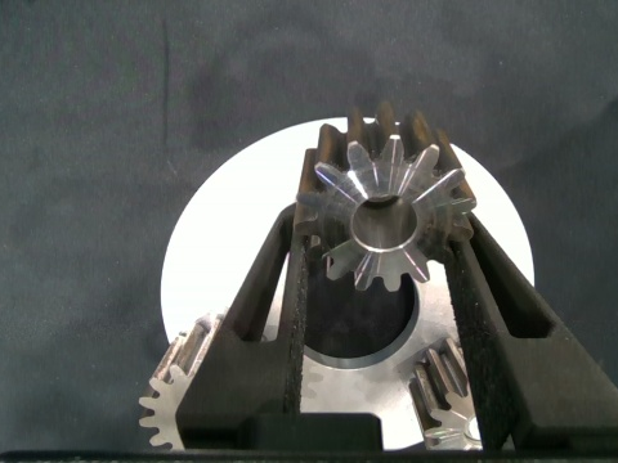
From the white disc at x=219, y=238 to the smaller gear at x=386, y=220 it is 2.6 inches.
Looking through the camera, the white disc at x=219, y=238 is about 5.7 inches away.
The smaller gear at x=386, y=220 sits 4.1 inches from the camera.
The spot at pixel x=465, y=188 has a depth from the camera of 3.8 inches.
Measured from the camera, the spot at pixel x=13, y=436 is 7.2 inches away.
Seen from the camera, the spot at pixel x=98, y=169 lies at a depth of 5.9 inches.
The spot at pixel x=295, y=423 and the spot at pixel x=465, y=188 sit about 2.6 inches from each other.
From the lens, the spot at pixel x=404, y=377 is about 6.3 inches away.
